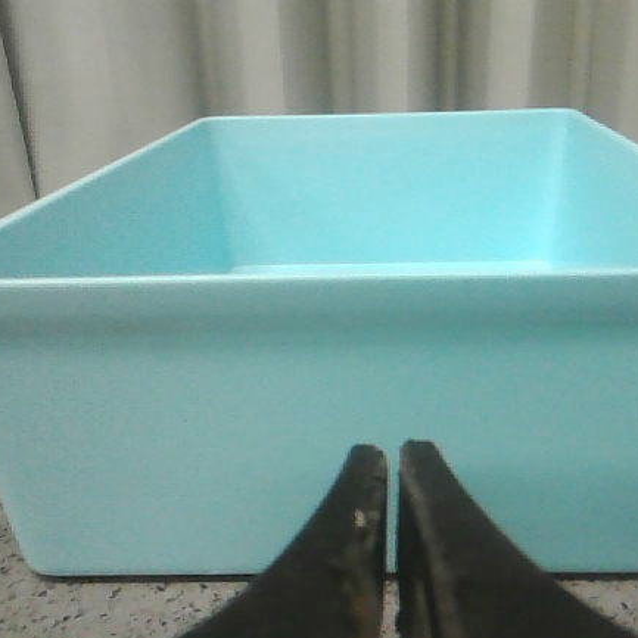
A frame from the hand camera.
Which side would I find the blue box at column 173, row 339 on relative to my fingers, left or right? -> Left.
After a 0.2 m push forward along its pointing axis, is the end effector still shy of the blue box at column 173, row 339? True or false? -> False.
